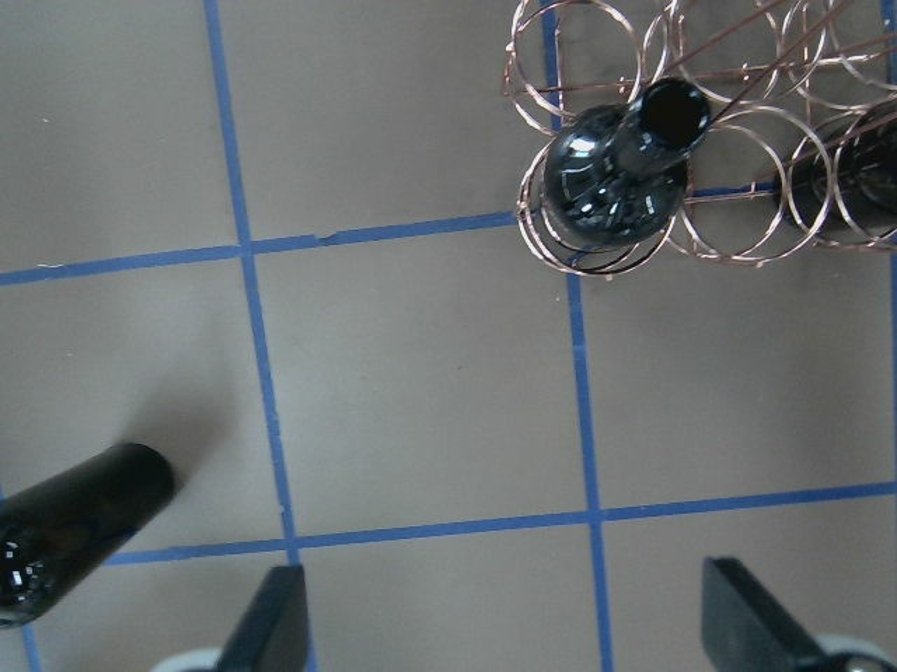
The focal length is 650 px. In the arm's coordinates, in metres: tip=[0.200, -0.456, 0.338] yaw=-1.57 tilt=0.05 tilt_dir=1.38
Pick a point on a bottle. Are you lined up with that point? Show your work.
Bottle: pixel (63, 524)
Where the gripper would land: (491, 374)
Error right in the image ≈ -0.260 m
Error up in the image ≈ -0.070 m
Image right, in the arm's axes = (cos(yaw), sin(yaw)) = (cos(-1.57), sin(-1.57)) = (0.001, -1.000)
Image up, in the arm's axes = (-sin(yaw), cos(yaw)) = (1.000, 0.001)
Move = error right × image right + error up × image up = -0.260 × (0.001, -1.000) + (-0.070) × (1.000, 0.001) = (-0.070, 0.260) m
New position = tip + move = (0.200, -0.456) + (-0.070, 0.260) = (0.130, -0.196) m
Length of the move = √((-0.070)² + 0.260²) = 0.269 m
Lined up (within 0.02 m)? 0.269 ≥ 0.02, so no
